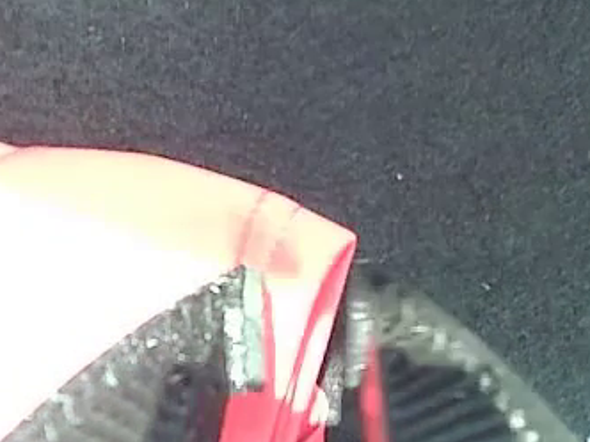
Prompt: What's the camera's distance to point <25, 114>? No need to be exact.
Response: 186 millimetres

Prompt: What's the camera's distance to point <418, 162>? No need to be exact.
Response: 191 millimetres

Prompt: What's the camera's distance to point <365, 89>? No need to be exact.
Response: 187 millimetres

